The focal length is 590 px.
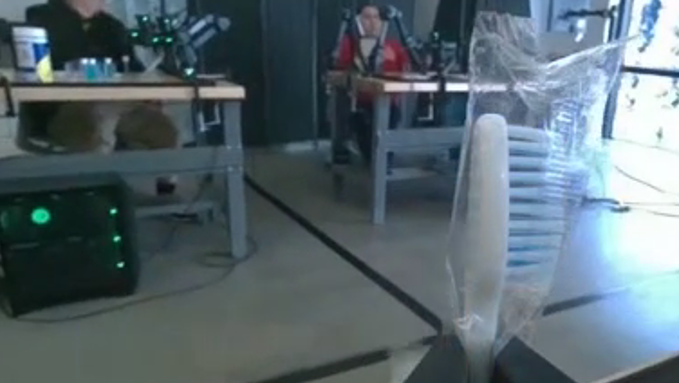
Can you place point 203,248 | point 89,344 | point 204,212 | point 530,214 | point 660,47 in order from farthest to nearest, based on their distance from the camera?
point 660,47 → point 204,212 → point 203,248 → point 89,344 → point 530,214

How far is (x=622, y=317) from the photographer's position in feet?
7.886

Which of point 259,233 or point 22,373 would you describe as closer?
point 22,373

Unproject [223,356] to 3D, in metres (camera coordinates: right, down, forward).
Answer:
(-0.428, 0.620, 2.216)

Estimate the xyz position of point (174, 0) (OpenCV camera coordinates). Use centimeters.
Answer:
(-119.3, -139.4, 469.2)

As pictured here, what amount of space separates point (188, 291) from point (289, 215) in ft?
4.006

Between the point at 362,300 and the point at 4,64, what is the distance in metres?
1.849

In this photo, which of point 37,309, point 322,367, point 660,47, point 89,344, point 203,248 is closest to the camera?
point 322,367

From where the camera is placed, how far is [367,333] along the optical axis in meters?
2.364

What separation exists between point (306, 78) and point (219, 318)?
3.247m

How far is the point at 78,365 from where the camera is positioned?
2173 mm

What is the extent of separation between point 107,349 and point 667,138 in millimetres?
4719

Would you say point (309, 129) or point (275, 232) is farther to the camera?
point (309, 129)

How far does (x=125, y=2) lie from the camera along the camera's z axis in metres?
4.458

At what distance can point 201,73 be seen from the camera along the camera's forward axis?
3247mm

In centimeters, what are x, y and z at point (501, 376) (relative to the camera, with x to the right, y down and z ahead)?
(2.4, 2.8, 8.4)

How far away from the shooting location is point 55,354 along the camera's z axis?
224.9cm

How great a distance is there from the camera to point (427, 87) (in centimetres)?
352.4

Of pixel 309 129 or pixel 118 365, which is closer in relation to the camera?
pixel 118 365

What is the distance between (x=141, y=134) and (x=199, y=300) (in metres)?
0.949

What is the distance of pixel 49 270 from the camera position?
2.634m

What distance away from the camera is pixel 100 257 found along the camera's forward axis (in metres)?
2.716

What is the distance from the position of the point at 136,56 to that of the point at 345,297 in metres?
1.660
